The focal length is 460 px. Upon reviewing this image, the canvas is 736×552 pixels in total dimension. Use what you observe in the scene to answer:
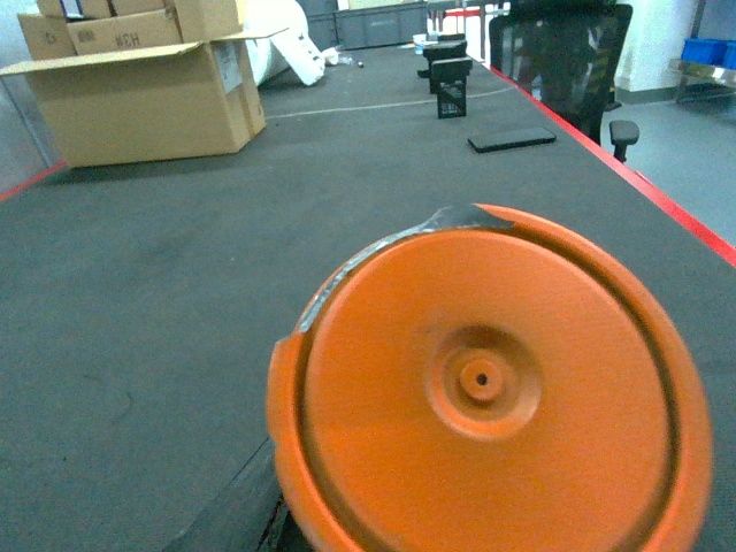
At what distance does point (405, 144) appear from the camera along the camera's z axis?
1.05 metres

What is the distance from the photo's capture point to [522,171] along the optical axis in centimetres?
84.3

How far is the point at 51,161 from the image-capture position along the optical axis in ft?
4.14

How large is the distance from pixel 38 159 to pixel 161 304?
951 mm

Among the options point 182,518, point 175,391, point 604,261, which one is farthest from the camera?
point 175,391

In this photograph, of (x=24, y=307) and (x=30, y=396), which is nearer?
(x=30, y=396)

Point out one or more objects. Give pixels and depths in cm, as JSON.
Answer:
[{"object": "orange cap", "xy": [489, 397], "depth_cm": 7.8}]

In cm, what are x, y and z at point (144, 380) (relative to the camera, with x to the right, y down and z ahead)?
(-23.7, 9.6, 46.9)

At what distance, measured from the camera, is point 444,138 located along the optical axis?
3.495 ft

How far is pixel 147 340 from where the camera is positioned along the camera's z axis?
0.53 meters

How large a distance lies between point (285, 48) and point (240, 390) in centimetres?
168.8

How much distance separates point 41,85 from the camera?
42.18 inches

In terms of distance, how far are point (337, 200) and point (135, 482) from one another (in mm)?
565

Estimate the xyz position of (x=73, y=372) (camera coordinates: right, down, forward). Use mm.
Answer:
(-326, 92, 493)

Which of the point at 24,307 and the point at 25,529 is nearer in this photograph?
the point at 25,529

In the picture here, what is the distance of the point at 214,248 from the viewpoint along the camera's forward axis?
0.71 metres

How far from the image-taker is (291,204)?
32.71 inches

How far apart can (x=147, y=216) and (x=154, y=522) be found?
654mm
